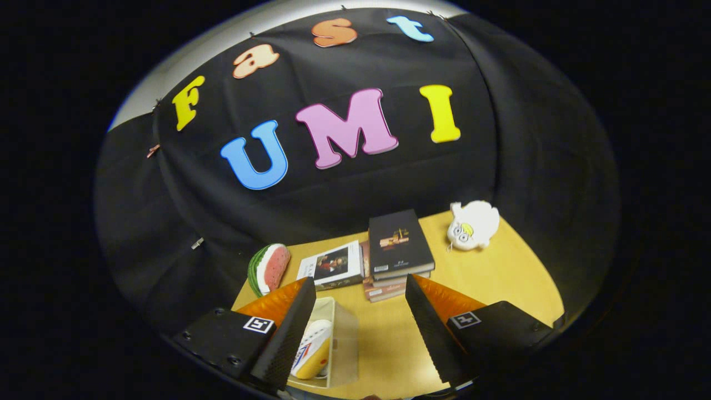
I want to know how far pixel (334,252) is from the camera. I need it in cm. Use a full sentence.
The photo places pixel (334,252) at a depth of 62.8 centimetres.
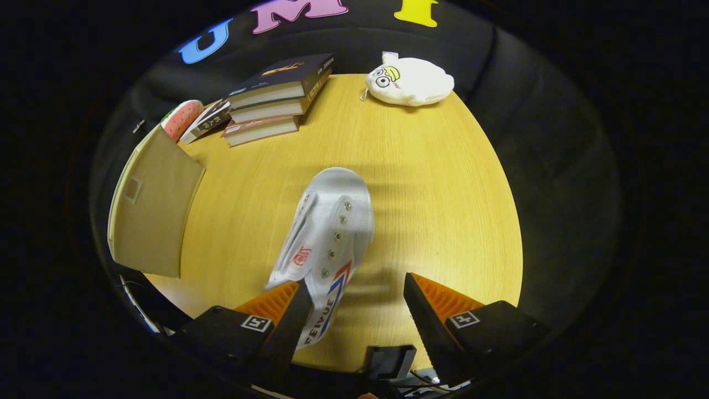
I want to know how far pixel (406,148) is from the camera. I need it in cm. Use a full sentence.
The photo places pixel (406,148) at a depth of 27.7 centimetres.
